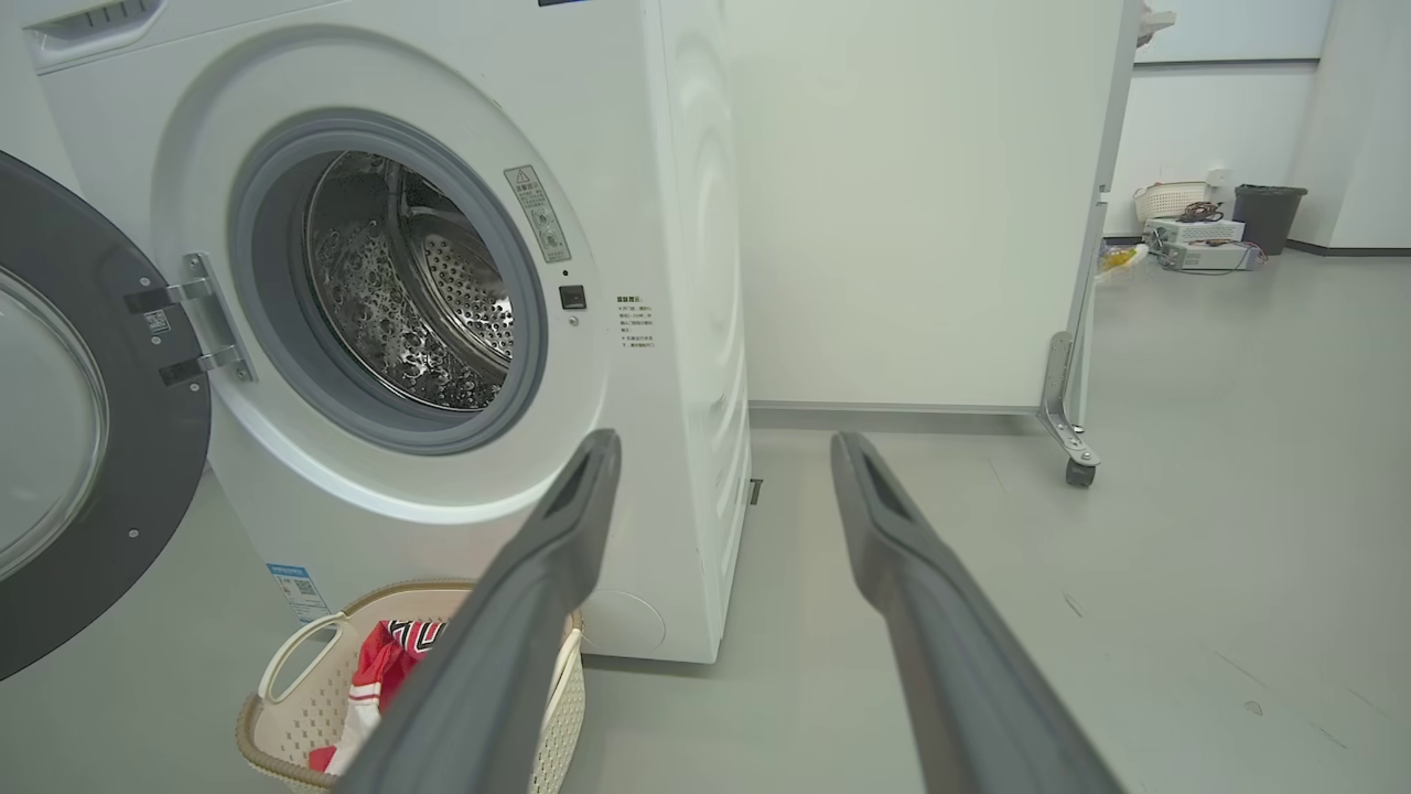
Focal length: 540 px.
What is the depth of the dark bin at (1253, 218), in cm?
198.6
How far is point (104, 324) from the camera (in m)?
0.419
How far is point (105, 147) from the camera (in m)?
0.432
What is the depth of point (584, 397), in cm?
47.7
